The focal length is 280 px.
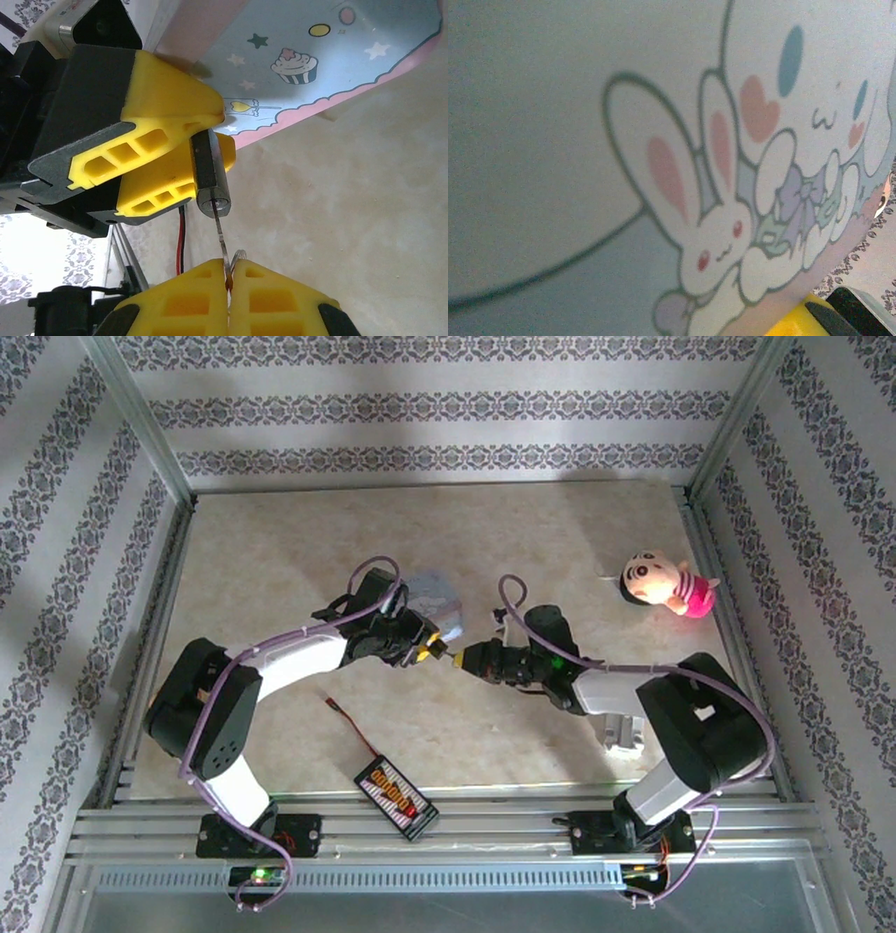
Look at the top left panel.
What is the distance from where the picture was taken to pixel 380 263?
12.8 cm

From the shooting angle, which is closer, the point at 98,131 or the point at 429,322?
the point at 98,131

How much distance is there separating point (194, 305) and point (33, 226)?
715mm

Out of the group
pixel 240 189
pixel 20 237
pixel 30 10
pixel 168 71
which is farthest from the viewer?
pixel 20 237

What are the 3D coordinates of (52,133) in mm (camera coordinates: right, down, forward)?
(-55, -12, 88)

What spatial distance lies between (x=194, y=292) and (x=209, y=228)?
20.4 cm

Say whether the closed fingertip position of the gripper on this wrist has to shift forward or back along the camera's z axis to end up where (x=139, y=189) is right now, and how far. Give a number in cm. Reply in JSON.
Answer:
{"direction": "forward", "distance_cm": 3.8}

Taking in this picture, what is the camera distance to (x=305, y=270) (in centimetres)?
16.5

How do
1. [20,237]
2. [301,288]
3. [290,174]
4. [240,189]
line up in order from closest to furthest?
[301,288], [290,174], [240,189], [20,237]

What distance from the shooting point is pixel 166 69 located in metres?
0.100

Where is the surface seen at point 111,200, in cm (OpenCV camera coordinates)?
(-5.5, 1.4, 13.4)

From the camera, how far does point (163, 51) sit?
10.1 cm

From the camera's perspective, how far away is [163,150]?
10.5cm

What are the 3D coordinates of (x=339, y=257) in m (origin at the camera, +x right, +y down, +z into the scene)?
(0.062, 0.046, 0.146)

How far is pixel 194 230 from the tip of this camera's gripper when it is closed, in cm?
21.2

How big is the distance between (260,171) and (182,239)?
138mm

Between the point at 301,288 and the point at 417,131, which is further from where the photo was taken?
the point at 417,131

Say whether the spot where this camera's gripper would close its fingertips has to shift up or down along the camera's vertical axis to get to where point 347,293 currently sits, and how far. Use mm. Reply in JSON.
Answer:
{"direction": "down", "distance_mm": 27}

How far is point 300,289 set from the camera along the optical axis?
0.070 meters

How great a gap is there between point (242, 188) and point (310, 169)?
0.074 metres

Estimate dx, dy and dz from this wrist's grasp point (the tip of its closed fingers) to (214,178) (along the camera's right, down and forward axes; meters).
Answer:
(-0.004, -0.033, 0.004)

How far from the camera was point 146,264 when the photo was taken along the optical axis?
445 mm

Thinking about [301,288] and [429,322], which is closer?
[301,288]

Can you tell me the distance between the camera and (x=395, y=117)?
128 mm

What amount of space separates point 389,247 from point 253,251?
0.103 m

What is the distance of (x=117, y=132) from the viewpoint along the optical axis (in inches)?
3.51

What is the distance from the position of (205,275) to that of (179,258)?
0.224m
